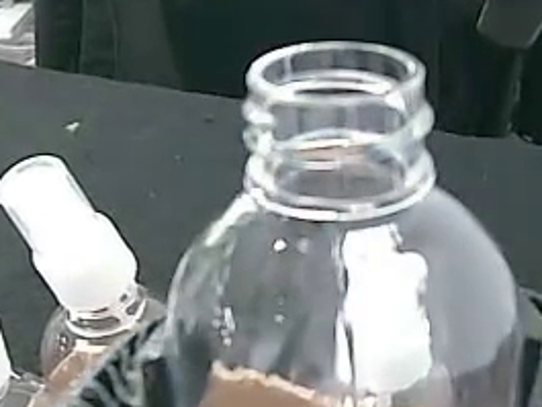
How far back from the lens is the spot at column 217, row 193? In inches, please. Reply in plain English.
Estimated at 17.4 inches.

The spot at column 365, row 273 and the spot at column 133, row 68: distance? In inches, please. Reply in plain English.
Close to 25.9 inches.

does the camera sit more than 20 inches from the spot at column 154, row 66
yep

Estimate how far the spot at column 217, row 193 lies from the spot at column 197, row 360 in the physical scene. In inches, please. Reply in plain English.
Just about 13.0 inches.

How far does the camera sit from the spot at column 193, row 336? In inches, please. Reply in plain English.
Roughly 4.5 inches from the viewpoint.

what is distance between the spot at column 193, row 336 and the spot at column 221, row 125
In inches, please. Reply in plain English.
About 15.2 inches, straight-line.

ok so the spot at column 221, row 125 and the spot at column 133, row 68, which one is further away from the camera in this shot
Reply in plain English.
Probably the spot at column 133, row 68.

